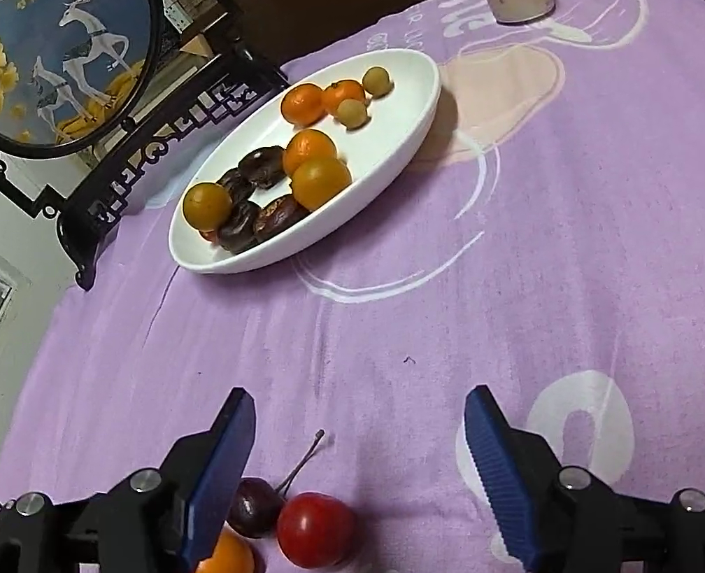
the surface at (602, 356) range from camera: 14cm
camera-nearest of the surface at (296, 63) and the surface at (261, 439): the surface at (261, 439)
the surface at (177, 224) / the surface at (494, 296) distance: 28cm
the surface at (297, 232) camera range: 24cm
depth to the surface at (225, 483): 9cm
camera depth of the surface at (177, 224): 35cm
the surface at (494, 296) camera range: 19cm
